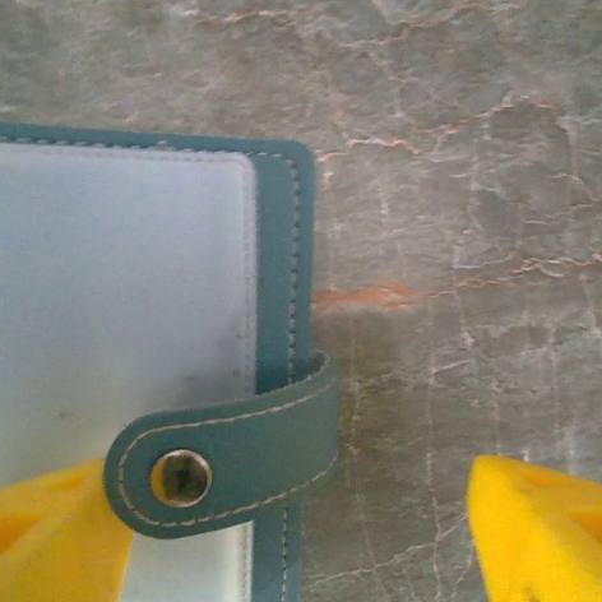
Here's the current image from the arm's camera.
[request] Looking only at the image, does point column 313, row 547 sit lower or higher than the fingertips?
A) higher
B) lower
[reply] B) lower
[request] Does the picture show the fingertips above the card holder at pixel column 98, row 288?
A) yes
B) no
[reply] B) no
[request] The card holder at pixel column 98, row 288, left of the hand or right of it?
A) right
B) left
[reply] B) left
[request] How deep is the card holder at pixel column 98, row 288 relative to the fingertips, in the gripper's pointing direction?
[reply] 1.1 cm
